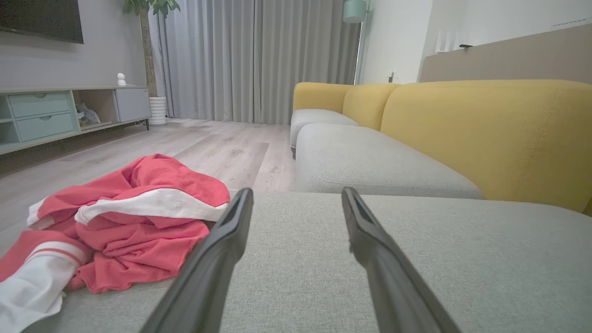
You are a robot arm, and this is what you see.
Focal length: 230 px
(1) How far back from the lens is point (230, 109)? Tell me briefly.
Solution: Looks like 3598 millimeters.
(2) Tell me which of point (328, 292) and point (497, 64) is more distant from the lens. Answer in a sentence.
Solution: It would be point (497, 64).
(3) Find the distance between point (230, 109) and point (131, 243). Answer in a sentence.
Solution: It's about 3645 millimeters.
(4) Looking from the camera, how much further away is point (448, 246) than point (263, 266)? Tell me briefly.
Solution: 49 millimeters farther.
(5) depth of point (401, 73)
Answer in a sentence.
Solution: I'd estimate 2009 millimeters.
(6) How far is point (131, 243) from me, looking through this camera? Tell me briefly.
Solution: Looks like 245 millimeters.
